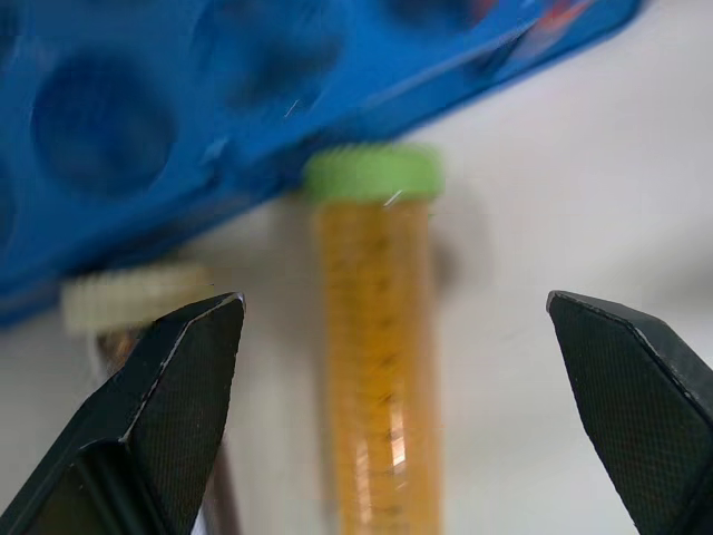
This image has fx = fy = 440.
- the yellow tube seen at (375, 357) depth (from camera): 0.114 meters
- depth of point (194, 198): 0.100 meters
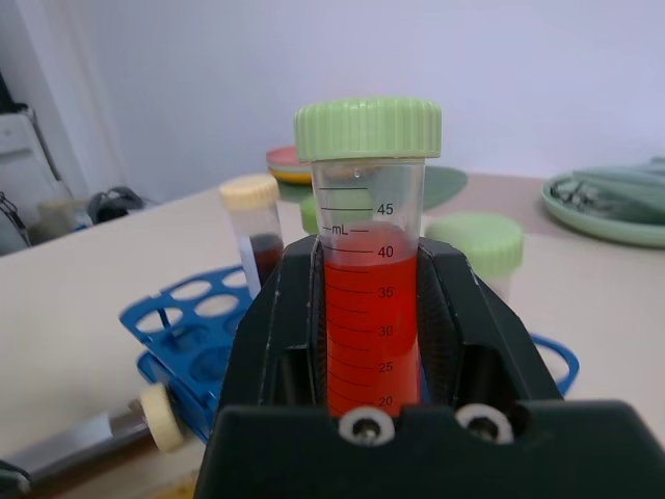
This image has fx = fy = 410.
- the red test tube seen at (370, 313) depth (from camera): 0.097 meters
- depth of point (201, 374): 0.202 meters
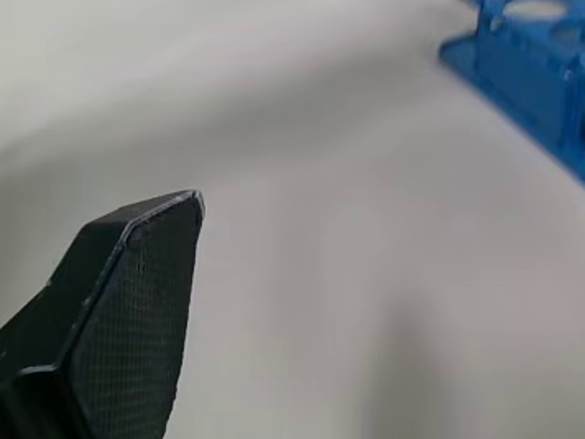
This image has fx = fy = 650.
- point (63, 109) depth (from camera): 0.343 meters
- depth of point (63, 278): 0.073 meters
